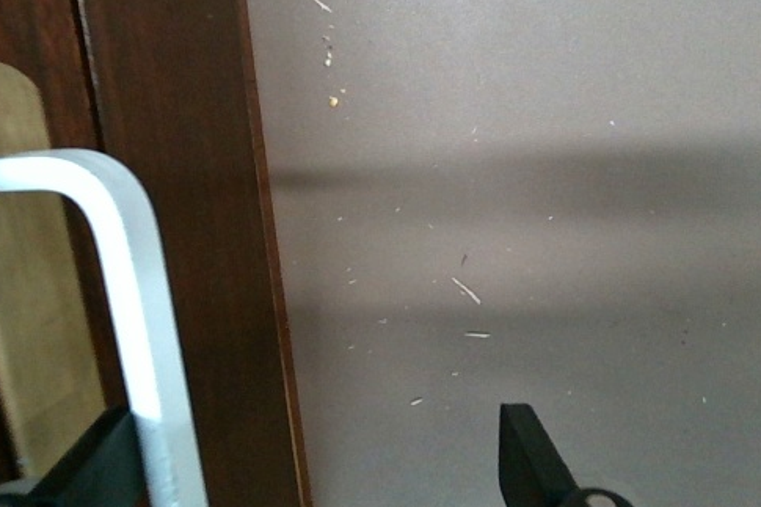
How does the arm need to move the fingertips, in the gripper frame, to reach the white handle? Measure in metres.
0.047 m to the left, 0.070 m up, 0.030 m back
